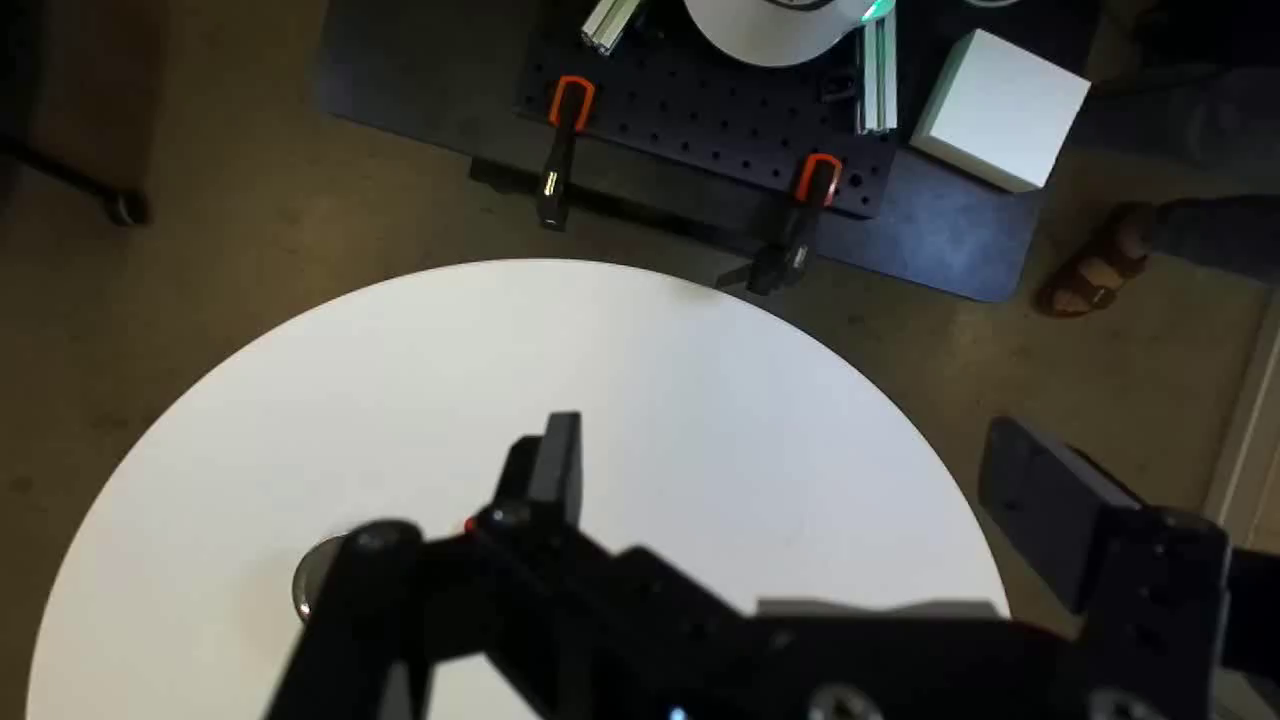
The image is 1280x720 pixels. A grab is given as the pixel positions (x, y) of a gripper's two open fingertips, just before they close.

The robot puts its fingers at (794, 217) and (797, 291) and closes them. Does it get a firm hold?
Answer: No

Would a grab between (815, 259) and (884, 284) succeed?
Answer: No

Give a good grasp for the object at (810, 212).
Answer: [[785, 212], [827, 223]]

